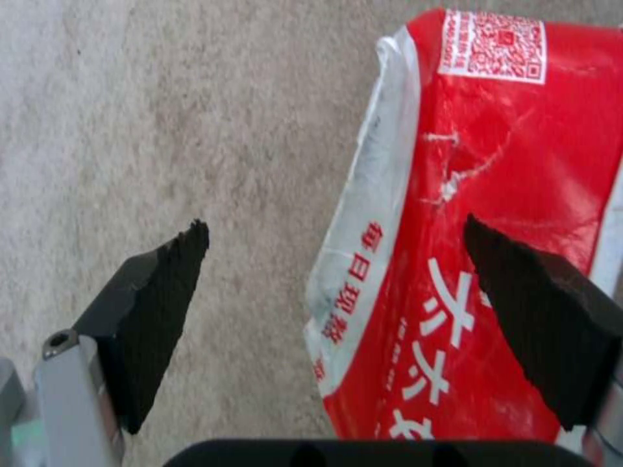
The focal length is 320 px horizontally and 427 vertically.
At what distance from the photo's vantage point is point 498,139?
0.11m

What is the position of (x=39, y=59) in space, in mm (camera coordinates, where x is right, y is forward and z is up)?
(-315, 362, 146)

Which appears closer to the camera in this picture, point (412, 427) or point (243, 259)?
point (412, 427)

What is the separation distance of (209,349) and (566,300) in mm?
178

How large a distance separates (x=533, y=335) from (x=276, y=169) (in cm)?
13.8

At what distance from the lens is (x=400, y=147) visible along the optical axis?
0.10 meters

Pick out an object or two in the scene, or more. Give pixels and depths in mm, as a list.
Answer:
- red-and-white snack packet [505, 161]: 113 mm

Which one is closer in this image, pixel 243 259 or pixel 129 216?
pixel 243 259

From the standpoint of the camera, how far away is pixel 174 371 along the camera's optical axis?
0.677 ft

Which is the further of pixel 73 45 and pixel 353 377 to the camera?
pixel 73 45

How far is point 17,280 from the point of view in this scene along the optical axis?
0.32 meters

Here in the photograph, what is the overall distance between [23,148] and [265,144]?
0.34 meters

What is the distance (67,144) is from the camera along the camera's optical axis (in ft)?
1.02

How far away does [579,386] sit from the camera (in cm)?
7.4

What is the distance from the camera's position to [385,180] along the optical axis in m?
0.10

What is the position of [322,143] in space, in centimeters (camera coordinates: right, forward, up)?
(0.4, 17.5, 3.6)

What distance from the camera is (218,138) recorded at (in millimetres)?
214

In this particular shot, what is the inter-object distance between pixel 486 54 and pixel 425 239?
2.14 inches
